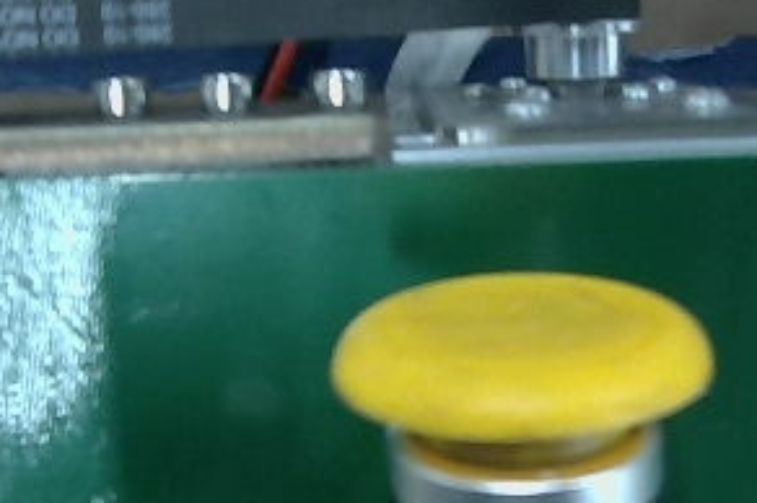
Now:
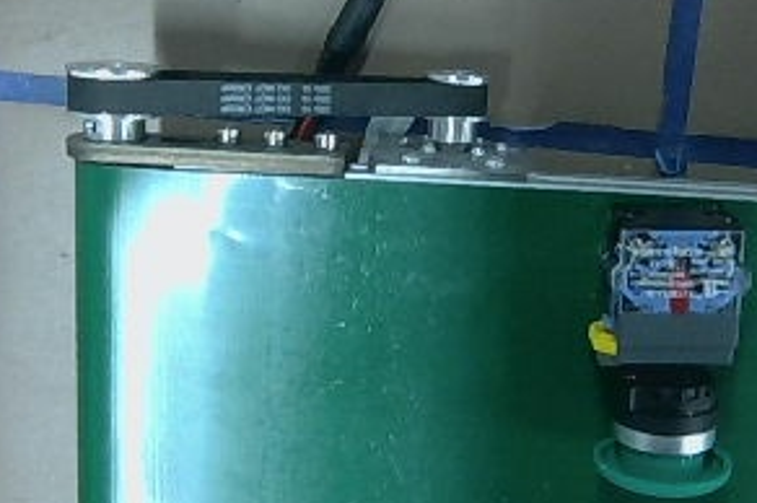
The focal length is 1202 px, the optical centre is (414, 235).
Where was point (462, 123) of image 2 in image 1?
[600, 35]
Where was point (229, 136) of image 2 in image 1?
[125, 97]
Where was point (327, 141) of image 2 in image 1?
[344, 87]
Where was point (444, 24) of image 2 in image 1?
out of view
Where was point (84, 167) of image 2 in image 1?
out of view
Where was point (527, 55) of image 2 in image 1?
out of view
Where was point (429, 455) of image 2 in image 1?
out of view
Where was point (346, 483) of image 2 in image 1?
out of view
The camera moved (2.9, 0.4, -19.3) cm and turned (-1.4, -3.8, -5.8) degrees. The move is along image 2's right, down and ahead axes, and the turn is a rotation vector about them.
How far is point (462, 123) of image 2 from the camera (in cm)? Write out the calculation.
Same point in image 1: (600, 35)
Lens distortion: small
Corrected for the turn = (600, 35) rotated by (1.4, 3.8, 5.8) degrees = (705, 26)
Disparity in x = 705 - 462 = 243 px
Pixels from centre = 705 - 414 = 291 px
Depth = (focal length * move right - pixels from centre * move ahead) / disparity = (1202 * 2.9 - 291 * (-19.3)) / 243 = (3485.8 - (-5616.3)) / 243 = 9102.1 / 243 = 37.5 cm
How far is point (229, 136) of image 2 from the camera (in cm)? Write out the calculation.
Same point in image 1: (125, 97)
Lens distortion: small
Corrected for the turn = (125, 97) rotated by (1.4, 3.8, 5.8) degrees = (224, 45)
Disparity in y = 45 - 136 = -91 px
Pixels from centre = 45 - 235 = -190 px
Depth = (focal length * move down - pixels from centre * move ahead) / disparity = (1202 * 0.4 - (-190) * (-19.3)) / (-91) = (480.8 - 3667) / (-91) = -3186.2 / (-91) = 35.0 cm
